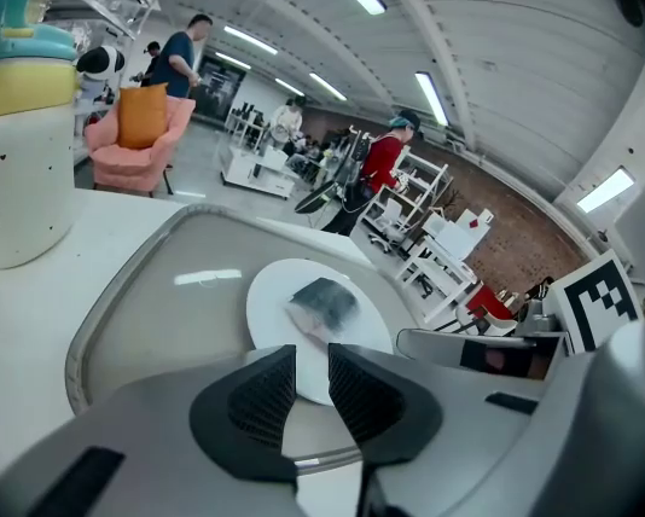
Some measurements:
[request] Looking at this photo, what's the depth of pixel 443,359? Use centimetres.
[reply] 11.9
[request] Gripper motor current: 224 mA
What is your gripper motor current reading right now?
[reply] My gripper motor current reads 224 mA.
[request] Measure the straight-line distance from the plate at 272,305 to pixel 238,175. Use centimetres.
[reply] 235.8
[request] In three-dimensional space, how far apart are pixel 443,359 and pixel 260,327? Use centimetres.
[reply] 14.4
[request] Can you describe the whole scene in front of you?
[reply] My two black gripper fingers are over a grey tray on a white table, and on the tray is a white plate with a small dark and pale packet-like item on it. Behind the table is a large room with strip lights on a white ceiling, a pink armchair with an orange cushion, white furniture and a brick wall. Several people are in the room, including one in a red top and one in a dark blue shirt.
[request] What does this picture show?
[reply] It shows a gripper reaching towards a small item on a white plate in a tray, with a busy workshop-like room in the background.
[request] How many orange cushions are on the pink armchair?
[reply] There is one orange cushion on the pink armchair.
